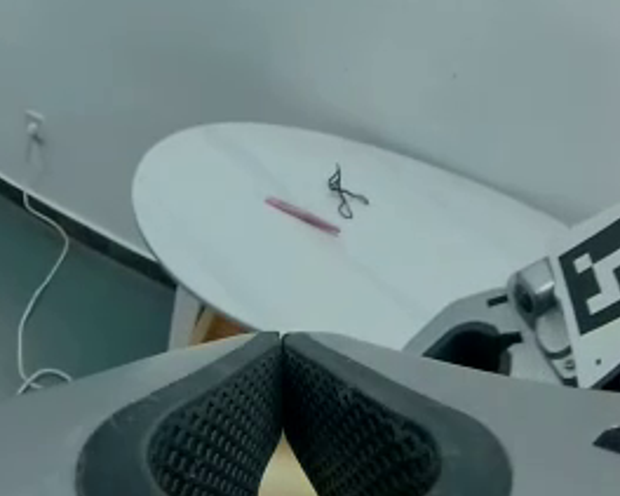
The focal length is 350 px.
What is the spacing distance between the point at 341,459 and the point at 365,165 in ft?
2.17

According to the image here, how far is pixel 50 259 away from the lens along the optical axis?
111.5cm

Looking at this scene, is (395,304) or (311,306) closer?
(311,306)

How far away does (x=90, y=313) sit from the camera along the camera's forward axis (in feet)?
3.44

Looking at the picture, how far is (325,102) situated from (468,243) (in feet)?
1.55

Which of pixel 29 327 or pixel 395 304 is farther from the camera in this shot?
pixel 29 327

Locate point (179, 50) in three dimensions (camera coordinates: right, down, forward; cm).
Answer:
(-33.9, -50.6, 78.6)

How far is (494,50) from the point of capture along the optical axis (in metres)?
0.68

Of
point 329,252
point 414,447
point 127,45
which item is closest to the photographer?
point 414,447

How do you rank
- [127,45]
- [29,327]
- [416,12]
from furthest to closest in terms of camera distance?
1. [29,327]
2. [127,45]
3. [416,12]

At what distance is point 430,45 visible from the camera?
0.69 meters

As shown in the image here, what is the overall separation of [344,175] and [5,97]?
129.9cm

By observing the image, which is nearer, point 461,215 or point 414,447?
point 414,447

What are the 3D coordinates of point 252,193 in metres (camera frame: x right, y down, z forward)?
(-0.079, -0.073, 0.484)

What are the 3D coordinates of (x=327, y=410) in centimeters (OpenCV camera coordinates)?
(0.5, 4.3, 9.4)

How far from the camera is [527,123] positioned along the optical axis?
75.2 cm

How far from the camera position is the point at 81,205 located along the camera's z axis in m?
1.15

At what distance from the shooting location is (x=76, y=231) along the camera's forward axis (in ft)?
3.95

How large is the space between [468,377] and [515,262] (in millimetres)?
576

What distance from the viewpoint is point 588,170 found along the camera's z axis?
781mm

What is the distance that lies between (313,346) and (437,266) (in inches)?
16.68

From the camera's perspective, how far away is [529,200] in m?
0.86

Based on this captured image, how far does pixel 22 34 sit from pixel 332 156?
1133mm
